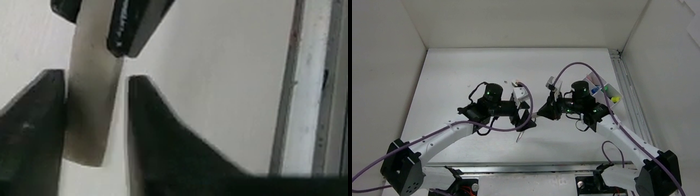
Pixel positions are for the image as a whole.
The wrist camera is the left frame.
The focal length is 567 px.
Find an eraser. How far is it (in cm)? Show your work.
Pixel: (90, 106)
Endpoints: (71, 54), (123, 63)
Apparent size = √((123 − 71)² + (63 − 54)²) = 53 px
Physical size ≈ 1.3 cm
Distance from the camera = focal length × physical size / apparent size = 567 × 1.3 / 53 = 13.9 cm
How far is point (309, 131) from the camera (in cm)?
34.8
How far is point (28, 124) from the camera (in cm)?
10.7
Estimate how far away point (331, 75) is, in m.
0.363
